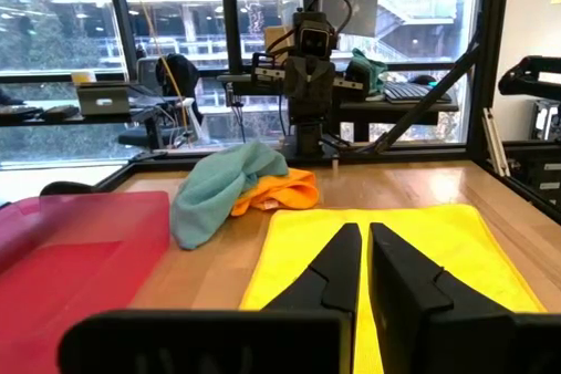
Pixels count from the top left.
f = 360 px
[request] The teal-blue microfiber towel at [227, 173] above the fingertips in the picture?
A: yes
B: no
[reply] A
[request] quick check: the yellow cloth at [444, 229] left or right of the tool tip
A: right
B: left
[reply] A
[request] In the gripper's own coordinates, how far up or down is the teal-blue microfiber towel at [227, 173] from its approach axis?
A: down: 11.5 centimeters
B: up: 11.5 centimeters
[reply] A
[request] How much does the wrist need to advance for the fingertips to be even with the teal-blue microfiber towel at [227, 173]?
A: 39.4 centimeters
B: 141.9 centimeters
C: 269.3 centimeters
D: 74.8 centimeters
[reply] A
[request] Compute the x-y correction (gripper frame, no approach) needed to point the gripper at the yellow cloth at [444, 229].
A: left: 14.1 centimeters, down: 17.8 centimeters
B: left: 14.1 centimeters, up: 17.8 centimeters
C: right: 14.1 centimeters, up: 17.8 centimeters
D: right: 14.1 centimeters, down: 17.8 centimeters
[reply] D
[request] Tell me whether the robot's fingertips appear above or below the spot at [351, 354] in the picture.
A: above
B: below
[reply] A
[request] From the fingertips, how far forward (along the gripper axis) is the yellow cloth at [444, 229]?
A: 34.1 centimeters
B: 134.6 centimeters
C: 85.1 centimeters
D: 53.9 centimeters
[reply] A
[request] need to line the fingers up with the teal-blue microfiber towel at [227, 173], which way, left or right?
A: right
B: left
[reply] B
